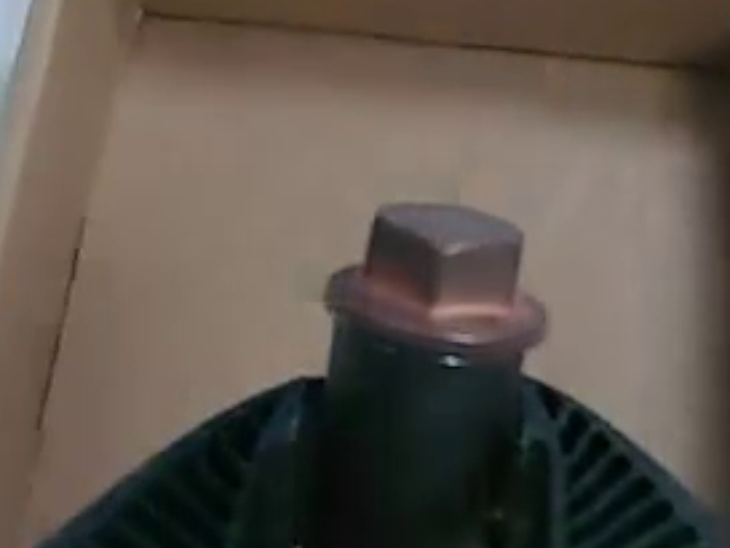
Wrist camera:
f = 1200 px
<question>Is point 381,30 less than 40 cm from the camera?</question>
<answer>Yes</answer>
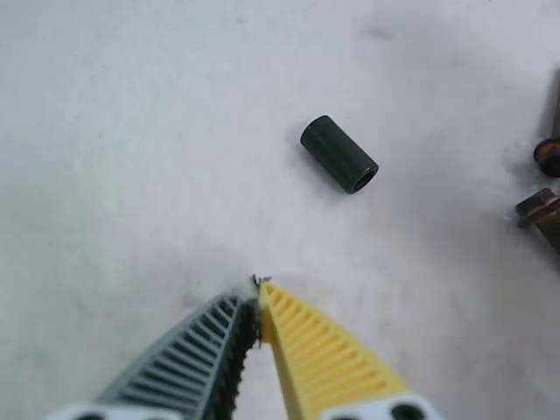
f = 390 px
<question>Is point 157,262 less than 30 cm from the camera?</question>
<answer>Yes</answer>
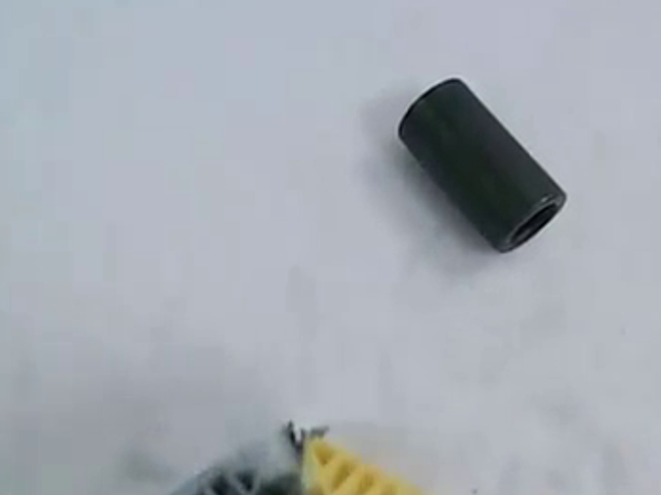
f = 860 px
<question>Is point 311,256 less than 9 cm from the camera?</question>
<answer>No</answer>
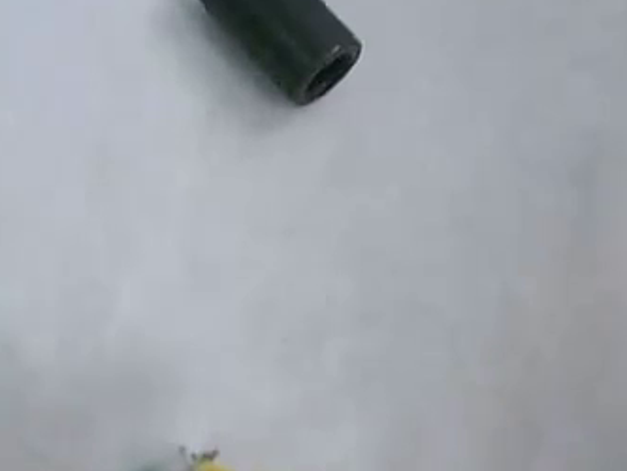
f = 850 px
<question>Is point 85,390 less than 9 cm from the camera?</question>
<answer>No</answer>
